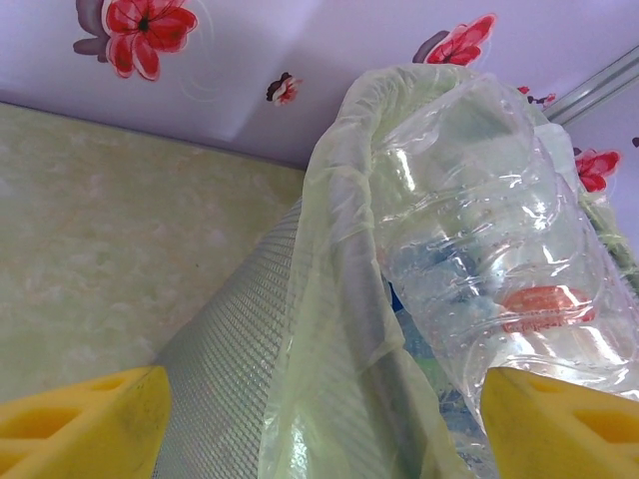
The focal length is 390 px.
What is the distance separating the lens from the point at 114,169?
1.228 ft

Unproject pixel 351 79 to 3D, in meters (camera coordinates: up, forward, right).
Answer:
(0.186, 0.456, 0.038)

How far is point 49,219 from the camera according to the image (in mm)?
318

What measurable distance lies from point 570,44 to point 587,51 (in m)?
0.05

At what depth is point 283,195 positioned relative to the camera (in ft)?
1.65

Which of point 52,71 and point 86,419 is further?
point 52,71

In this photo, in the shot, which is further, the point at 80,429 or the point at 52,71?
the point at 52,71

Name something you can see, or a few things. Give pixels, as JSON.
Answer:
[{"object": "crumpled bottle", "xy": [489, 250]}, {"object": "pale green liner", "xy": [339, 250]}]

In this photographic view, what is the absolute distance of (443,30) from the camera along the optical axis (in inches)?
16.95

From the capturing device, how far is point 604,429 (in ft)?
0.23

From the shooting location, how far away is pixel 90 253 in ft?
1.07

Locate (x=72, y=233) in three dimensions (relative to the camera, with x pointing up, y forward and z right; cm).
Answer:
(0.5, 32.4, -20.6)

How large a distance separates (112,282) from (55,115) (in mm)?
175

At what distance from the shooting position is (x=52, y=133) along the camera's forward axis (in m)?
0.35

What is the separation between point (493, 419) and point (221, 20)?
373mm

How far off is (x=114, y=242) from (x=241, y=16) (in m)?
0.23

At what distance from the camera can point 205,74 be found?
392 millimetres

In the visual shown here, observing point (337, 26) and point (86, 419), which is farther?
point (337, 26)
